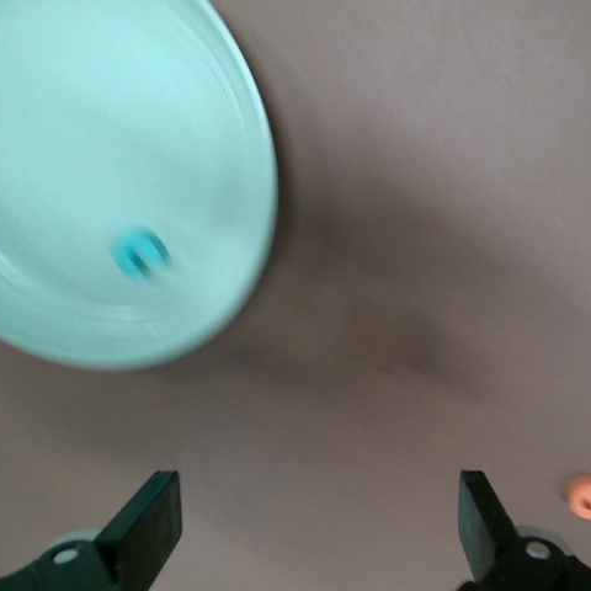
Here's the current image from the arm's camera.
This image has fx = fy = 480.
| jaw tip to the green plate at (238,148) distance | 14.8 centimeters |
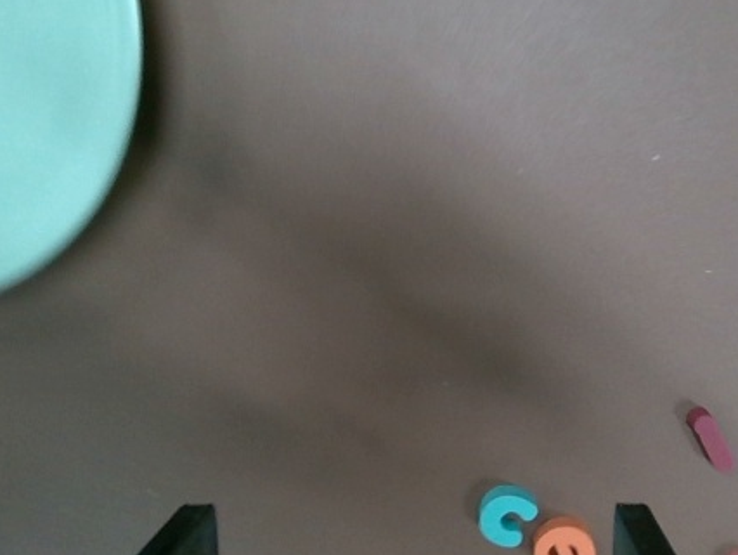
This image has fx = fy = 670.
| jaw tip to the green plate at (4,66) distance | 21.1 centimeters |
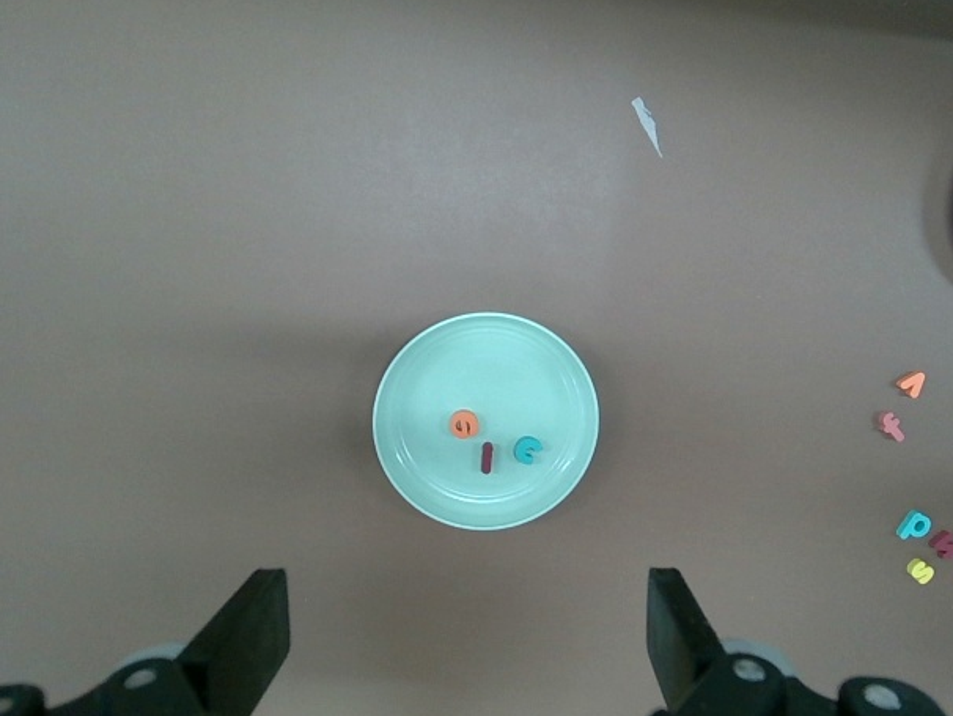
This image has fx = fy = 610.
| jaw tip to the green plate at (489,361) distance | 38.6 centimeters |
